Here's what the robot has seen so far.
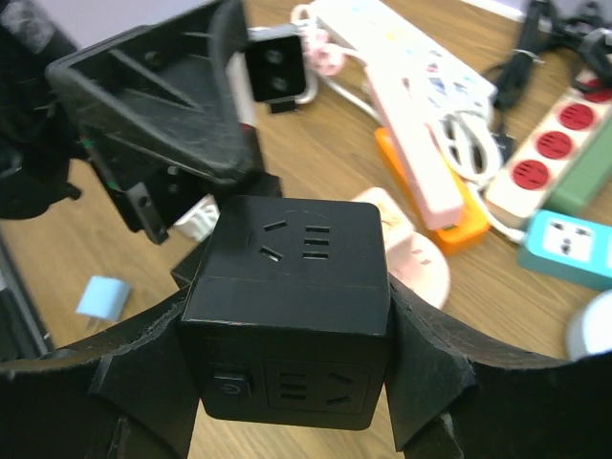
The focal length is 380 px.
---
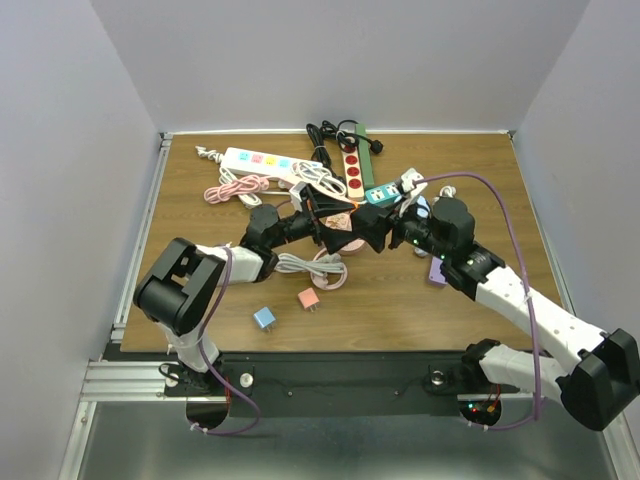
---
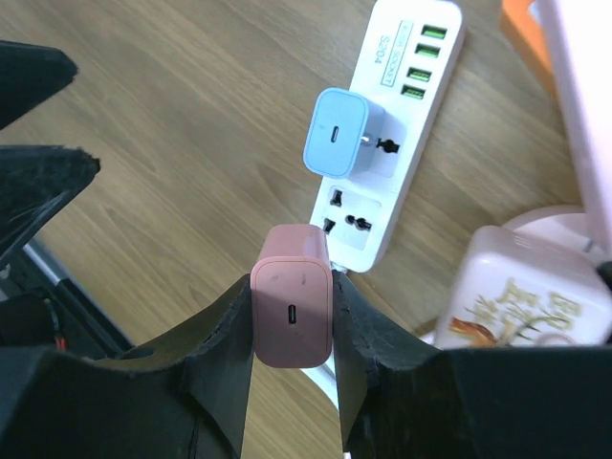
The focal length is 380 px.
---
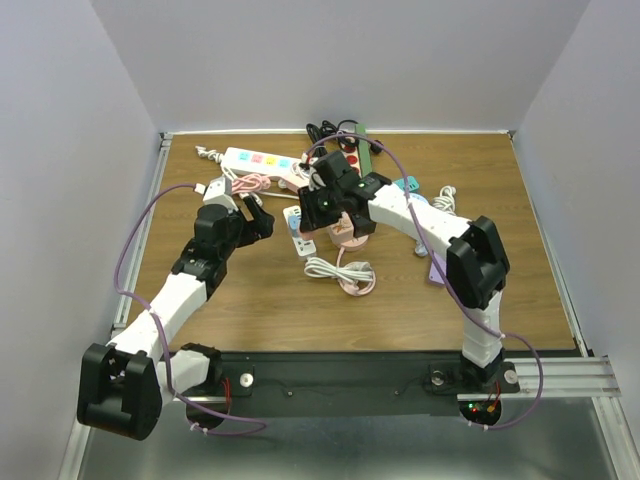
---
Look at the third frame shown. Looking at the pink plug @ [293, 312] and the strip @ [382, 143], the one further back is the strip.
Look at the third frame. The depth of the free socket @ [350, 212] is 233 mm.
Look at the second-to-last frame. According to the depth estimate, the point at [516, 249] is 162 mm from the camera.
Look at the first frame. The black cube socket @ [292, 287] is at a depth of 108 mm.
